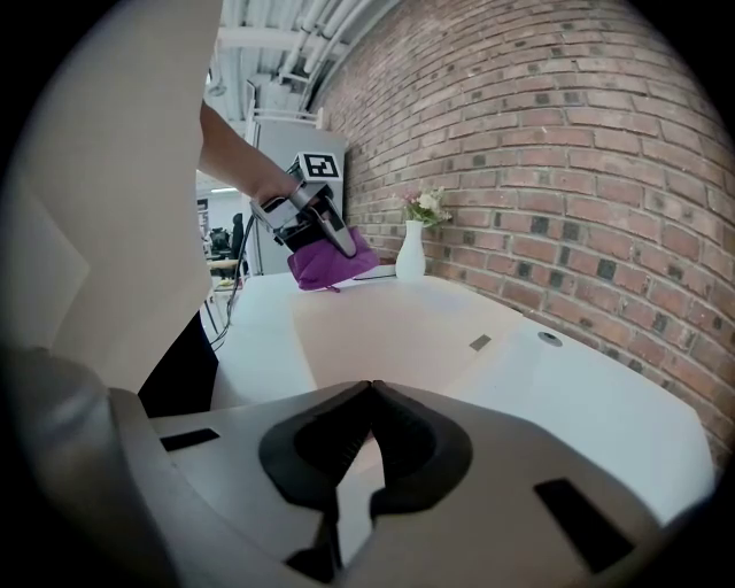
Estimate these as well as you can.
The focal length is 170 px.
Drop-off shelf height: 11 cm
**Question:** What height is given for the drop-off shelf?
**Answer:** The drop-off shelf height is given as 11 cm.

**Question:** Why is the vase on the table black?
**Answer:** It isn't black; it's white.

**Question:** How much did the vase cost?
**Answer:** I can't tell from the photo.

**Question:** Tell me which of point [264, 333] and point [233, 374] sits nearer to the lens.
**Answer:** Point [233, 374].

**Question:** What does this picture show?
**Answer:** A wide-angle view from a gripper shows a person using another gripper to hold a purple item over a white table, beside a vase of flowers and a brick wall.

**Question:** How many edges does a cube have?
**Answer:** A cube has 12 edges.

